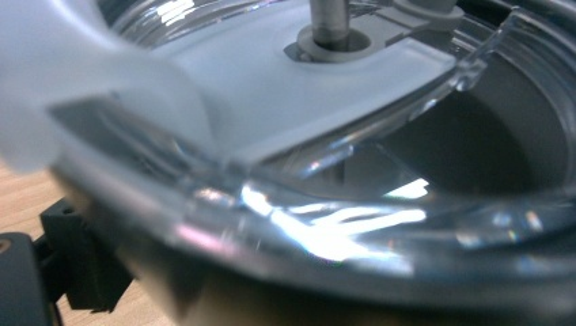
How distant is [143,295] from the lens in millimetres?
165

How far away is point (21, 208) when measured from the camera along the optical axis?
0.201 metres

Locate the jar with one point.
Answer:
[353, 136]
